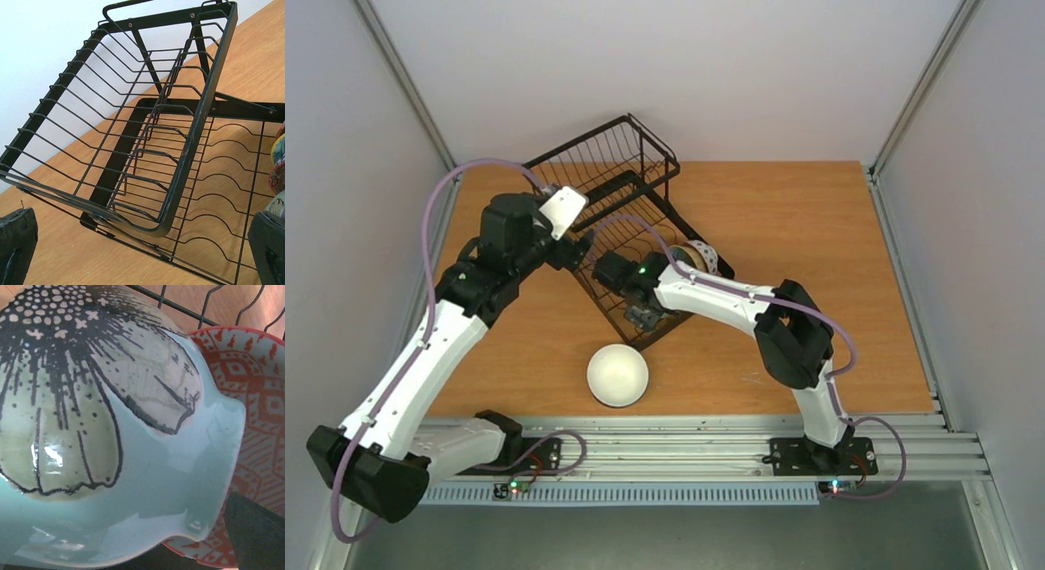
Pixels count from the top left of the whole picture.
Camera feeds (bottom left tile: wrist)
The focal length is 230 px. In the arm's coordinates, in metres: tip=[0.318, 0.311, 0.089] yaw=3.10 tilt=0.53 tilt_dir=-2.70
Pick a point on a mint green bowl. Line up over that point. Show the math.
Mint green bowl: pixel (85, 463)
Spot straight below the gripper: (121, 508)
Offset right in the picture ≈ -0.022 m
Offset up in the picture ≈ 0.031 m
Picture right, in the arm's axes = (cos(yaw), sin(yaw)) = (cos(3.10), sin(3.10)) = (-0.999, 0.042)
Picture up, in the arm's axes = (-sin(yaw), cos(yaw)) = (-0.042, -0.999)
Move = offset right × picture right + offset up × picture up = -0.022 × (-0.999, 0.042) + 0.031 × (-0.042, -0.999) = (0.021, -0.032) m
New position = tip + move = (0.318, 0.311) + (0.021, -0.032) = (0.339, 0.279) m
Length of the move = √(0.021² + (-0.032)²) = 0.038 m
Lined up to begin with (within 0.02 m)? 0.038 ≥ 0.02, so no
